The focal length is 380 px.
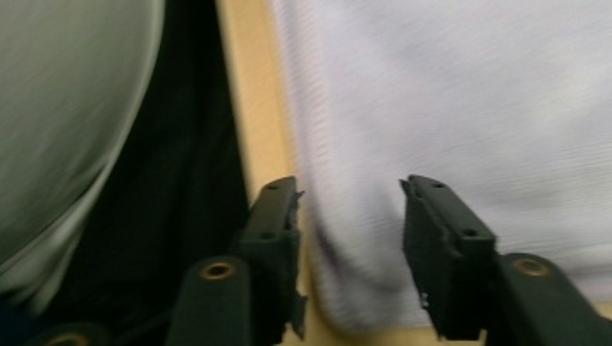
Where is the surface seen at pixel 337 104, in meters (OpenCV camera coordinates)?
(0.012, -0.026, 0.140)

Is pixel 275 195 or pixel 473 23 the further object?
pixel 473 23

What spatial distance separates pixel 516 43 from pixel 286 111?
9.8cm

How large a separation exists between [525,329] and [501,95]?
0.378 ft

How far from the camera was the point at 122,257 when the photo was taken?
0.647 feet

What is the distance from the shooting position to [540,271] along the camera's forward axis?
0.064 m

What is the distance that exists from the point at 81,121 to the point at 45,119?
15mm

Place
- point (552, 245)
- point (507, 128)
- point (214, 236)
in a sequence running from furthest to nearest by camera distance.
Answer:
1. point (214, 236)
2. point (507, 128)
3. point (552, 245)

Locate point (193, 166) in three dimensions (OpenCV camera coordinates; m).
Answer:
(-0.060, -0.004, 0.204)

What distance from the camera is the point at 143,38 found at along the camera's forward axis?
0.640 feet

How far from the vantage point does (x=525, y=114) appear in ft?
0.466

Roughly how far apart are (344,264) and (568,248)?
0.236ft

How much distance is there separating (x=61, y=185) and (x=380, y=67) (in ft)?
0.543

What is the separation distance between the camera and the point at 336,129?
0.137 meters

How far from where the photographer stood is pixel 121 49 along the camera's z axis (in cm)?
18.9

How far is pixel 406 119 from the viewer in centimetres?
13.8

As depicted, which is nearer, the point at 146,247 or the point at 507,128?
the point at 507,128

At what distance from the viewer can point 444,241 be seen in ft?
0.235

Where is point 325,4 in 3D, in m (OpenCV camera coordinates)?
(0.008, -0.070, 0.156)

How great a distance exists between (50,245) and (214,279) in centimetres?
17.7

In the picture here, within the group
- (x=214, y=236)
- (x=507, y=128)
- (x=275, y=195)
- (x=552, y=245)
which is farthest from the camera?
(x=214, y=236)

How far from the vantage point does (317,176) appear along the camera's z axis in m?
0.130

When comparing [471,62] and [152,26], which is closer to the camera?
[471,62]
